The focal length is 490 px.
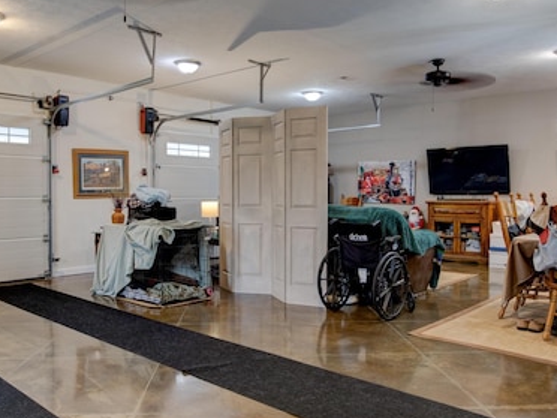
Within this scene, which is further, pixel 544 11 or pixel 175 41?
pixel 175 41

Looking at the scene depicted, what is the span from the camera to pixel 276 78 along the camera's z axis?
739cm

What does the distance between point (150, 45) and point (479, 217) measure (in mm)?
5999

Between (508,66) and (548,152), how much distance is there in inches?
91.6

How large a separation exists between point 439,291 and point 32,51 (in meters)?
5.77

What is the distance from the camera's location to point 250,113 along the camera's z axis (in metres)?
10.4

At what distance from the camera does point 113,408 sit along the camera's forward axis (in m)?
2.76

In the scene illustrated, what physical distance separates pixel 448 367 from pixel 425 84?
517 centimetres

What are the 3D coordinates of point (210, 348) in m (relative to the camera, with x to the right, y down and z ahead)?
(-0.54, 1.08, 3.82)

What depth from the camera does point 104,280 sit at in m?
5.68

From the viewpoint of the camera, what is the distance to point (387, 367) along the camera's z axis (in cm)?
347

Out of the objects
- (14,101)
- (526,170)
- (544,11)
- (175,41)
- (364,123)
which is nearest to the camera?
(544,11)

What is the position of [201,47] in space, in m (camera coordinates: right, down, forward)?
(-0.91, -1.90, 5.71)

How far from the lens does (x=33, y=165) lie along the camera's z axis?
263 inches

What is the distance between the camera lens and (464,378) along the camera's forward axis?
330 centimetres

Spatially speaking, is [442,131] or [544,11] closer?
[544,11]

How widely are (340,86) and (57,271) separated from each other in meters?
5.18

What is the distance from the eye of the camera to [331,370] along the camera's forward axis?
338 centimetres

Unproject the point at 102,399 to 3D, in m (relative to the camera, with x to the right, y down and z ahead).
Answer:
(-1.05, 1.13, 2.88)

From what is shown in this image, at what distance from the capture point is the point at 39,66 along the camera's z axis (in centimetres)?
651

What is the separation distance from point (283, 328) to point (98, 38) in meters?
3.69

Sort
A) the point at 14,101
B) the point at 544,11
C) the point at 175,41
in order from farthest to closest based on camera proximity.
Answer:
the point at 14,101 > the point at 175,41 > the point at 544,11
